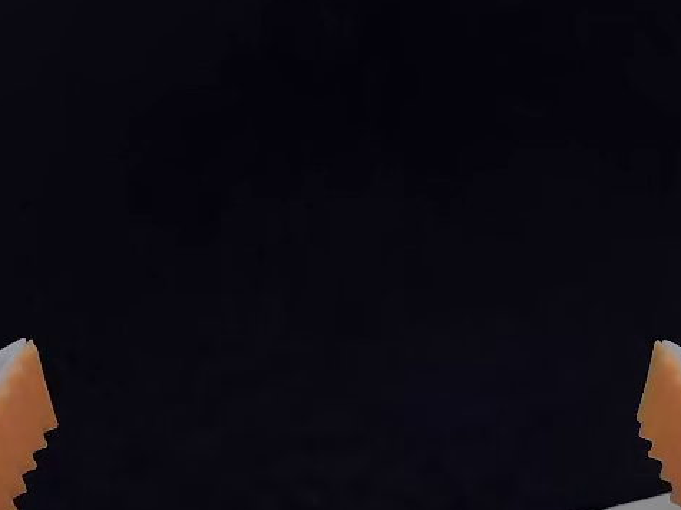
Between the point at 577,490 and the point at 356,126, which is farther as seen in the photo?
the point at 356,126

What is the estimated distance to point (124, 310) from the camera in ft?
0.971

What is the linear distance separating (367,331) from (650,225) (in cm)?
12.0

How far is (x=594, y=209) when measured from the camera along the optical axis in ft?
0.985

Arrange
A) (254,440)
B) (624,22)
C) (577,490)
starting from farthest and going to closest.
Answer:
(624,22), (254,440), (577,490)

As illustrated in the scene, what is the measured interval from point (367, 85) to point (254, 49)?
0.064 m

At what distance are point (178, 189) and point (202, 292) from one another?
0.180ft

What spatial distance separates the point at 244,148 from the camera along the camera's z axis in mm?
338

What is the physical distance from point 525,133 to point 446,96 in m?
0.041

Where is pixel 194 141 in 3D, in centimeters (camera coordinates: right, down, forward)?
(-6.5, -5.0, 34.5)

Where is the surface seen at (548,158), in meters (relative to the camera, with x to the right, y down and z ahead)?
(0.086, -0.040, 0.318)

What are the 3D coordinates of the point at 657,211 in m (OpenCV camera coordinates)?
(0.128, -0.017, 0.297)

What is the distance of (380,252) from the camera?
0.981ft

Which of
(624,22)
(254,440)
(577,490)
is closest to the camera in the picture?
(577,490)

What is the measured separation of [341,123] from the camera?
1.118ft

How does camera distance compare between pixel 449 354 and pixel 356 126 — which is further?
pixel 356 126

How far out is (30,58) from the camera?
1.311 ft

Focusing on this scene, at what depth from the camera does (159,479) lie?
0.254 metres

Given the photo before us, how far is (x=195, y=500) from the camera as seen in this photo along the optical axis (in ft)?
0.817

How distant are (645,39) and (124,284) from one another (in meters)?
0.272

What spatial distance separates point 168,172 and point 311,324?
0.333 feet

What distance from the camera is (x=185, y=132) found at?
1.143 feet

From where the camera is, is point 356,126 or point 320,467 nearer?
point 320,467
